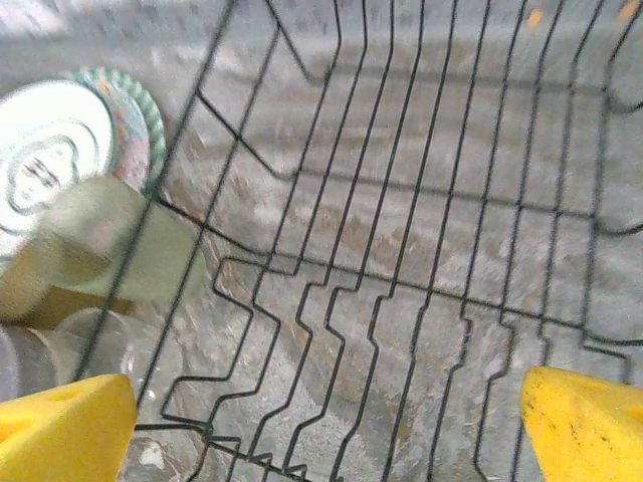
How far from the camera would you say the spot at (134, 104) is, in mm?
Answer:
around 401mm
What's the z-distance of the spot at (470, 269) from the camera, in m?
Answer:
around 0.306m
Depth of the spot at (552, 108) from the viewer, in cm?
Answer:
around 33.5cm
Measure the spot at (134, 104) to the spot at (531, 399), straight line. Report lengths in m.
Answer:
around 0.433m
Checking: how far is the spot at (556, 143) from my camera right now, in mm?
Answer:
around 324mm
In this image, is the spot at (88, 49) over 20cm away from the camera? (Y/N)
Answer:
Y
